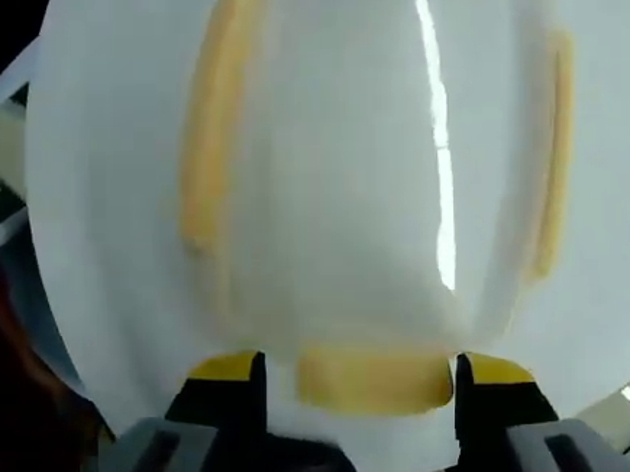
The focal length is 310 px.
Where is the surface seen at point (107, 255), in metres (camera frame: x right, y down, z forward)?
(-0.102, 0.010, 0.125)

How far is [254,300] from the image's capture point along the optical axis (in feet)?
0.41

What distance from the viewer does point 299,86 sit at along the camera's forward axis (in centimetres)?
10.7

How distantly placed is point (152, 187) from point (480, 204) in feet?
0.45

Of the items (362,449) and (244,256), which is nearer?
(244,256)

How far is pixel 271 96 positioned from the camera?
108 millimetres

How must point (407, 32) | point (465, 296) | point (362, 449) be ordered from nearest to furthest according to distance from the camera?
point (407, 32)
point (465, 296)
point (362, 449)

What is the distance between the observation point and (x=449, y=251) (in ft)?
0.38

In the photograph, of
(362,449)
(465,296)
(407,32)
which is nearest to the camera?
(407,32)

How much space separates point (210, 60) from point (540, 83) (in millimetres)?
147

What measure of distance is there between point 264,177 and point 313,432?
5.12 inches

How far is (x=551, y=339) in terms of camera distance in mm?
124

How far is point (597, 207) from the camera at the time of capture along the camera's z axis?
0.11 meters

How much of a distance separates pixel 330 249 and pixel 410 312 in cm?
4.4

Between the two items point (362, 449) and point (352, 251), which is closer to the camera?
point (352, 251)

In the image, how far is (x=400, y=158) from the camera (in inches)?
4.34

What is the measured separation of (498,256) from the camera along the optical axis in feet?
0.38

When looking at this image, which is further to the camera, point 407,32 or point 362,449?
point 362,449

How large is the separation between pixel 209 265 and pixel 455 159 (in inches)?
4.29

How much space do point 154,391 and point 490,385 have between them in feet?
0.54

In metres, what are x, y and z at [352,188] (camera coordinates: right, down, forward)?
(0.014, -0.018, 0.113)

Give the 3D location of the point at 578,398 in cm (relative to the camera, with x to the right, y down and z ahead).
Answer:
(18.4, 12.4, 13.5)

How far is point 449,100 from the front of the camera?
10.4cm
